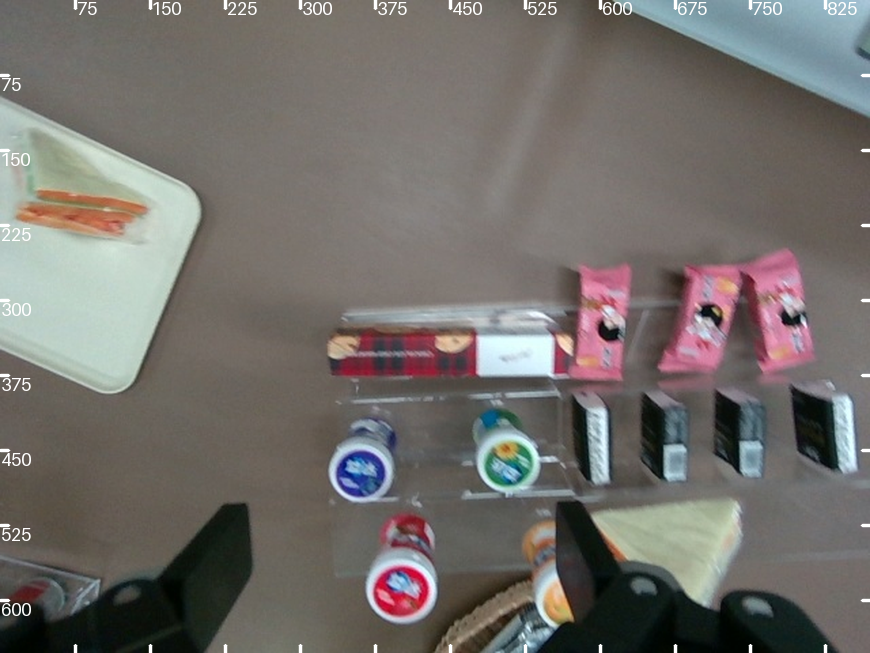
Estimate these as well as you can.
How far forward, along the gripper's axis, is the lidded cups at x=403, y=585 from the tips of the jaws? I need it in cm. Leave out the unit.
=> 23.1
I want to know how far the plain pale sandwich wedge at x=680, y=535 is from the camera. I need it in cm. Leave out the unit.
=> 44.3
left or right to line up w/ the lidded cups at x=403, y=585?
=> left
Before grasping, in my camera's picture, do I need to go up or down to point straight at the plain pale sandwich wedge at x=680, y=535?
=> down
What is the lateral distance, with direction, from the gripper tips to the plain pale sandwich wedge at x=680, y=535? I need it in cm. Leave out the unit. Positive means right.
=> 21.2
